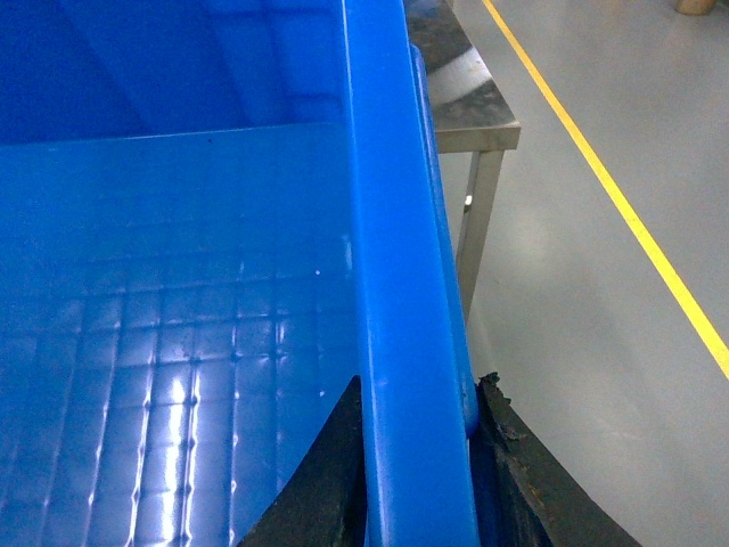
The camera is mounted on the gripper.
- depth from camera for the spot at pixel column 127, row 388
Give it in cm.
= 23.4
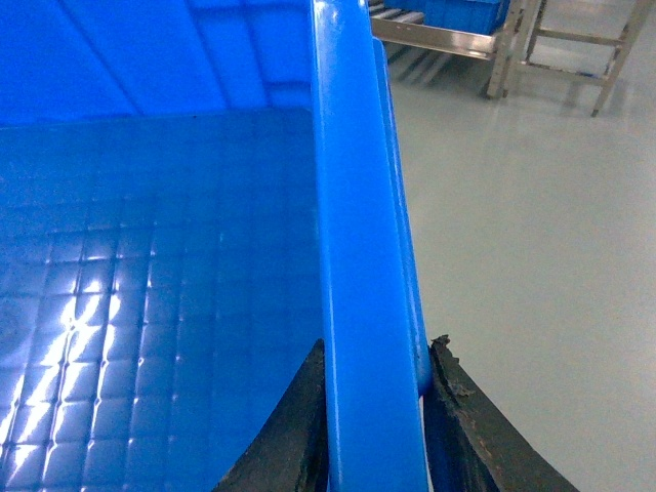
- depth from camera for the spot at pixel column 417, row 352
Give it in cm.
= 7.5
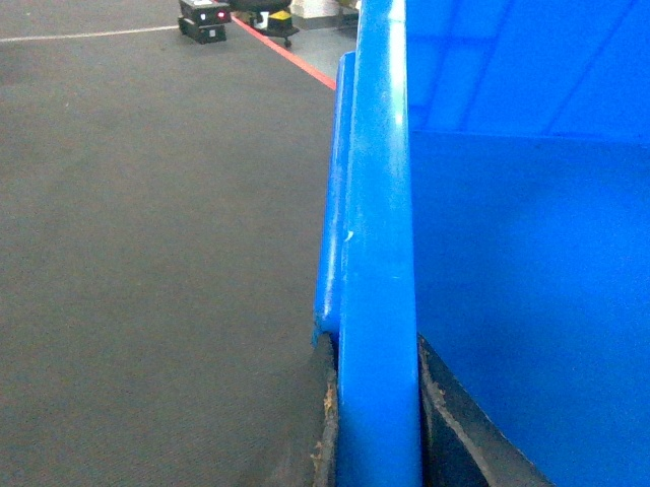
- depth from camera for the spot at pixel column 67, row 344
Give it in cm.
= 37.2
